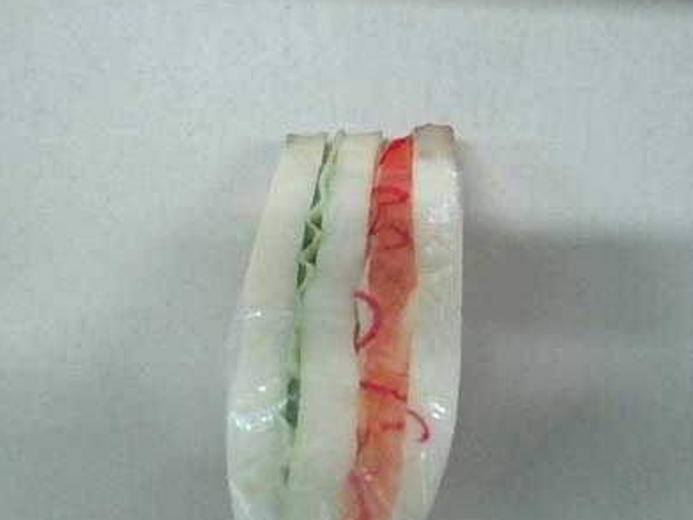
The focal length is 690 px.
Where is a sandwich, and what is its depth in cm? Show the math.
Position in the image: (343, 388)
Edge pixels: (227, 437), (450, 445)
Size in the image = sqrt((450 - 227)**2 + (445 - 437)**2) = 223 px
Actual size ~ 4.3 cm
Distance from the camera = focal length * actual size / size in the image = 690 * 4.3 / 223 = 13.3 cm
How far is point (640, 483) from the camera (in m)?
0.235
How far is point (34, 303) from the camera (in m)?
0.221
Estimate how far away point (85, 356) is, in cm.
22.6
